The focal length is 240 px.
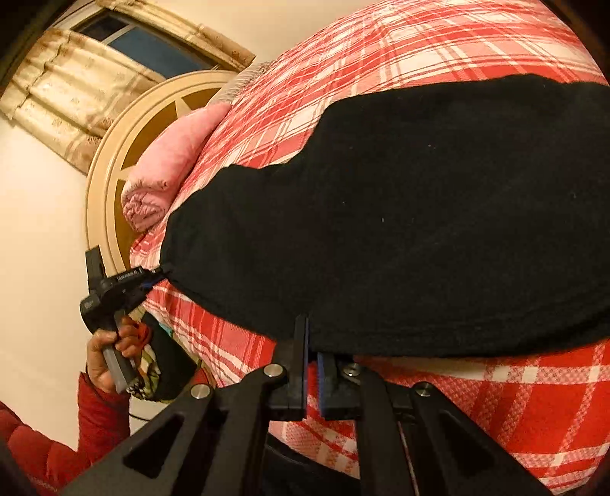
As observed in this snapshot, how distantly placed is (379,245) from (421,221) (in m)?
0.026

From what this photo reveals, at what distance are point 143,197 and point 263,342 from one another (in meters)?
0.832

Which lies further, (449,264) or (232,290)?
(232,290)

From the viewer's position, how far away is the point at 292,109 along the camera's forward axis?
0.295 m

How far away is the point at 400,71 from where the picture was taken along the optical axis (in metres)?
0.160

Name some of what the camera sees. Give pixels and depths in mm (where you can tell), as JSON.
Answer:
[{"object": "curtained window", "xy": [126, 45]}, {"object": "round beige headboard", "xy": [114, 171]}, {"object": "bed", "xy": [534, 411]}, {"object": "pants", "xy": [400, 228], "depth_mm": 115}]

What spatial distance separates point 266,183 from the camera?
0.214 metres

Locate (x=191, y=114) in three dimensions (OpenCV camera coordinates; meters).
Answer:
(-0.489, -0.628, 0.755)

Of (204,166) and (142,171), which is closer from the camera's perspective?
(204,166)

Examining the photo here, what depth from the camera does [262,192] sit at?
21.2cm

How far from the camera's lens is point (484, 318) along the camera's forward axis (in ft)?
0.239

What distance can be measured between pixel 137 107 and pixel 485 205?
163.6 cm

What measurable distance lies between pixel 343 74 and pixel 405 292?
314 mm

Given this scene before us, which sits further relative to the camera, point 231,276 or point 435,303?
point 231,276

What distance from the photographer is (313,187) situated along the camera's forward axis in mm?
163

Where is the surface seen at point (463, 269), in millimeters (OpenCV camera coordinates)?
(66, 2, 85)

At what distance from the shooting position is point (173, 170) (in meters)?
0.676

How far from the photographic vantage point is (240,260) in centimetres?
20.0
